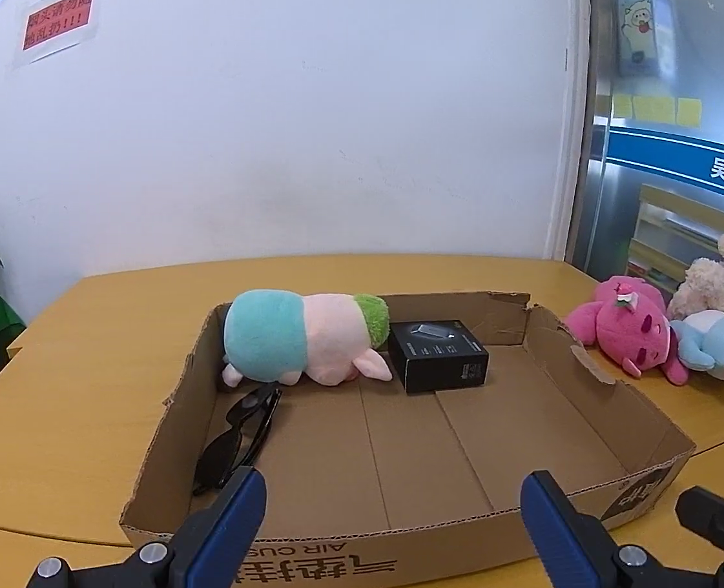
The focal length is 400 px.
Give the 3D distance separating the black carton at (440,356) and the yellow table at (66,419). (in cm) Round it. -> approx 46 centimeters
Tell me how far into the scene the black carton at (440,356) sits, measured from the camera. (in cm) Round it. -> About 42 centimeters.
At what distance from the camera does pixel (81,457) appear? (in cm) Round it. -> 31 centimeters or so.
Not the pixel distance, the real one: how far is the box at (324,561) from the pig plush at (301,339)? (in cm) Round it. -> Best guess: 24 centimeters.
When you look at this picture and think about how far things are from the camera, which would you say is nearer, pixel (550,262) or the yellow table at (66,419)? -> The yellow table at (66,419) is in front.
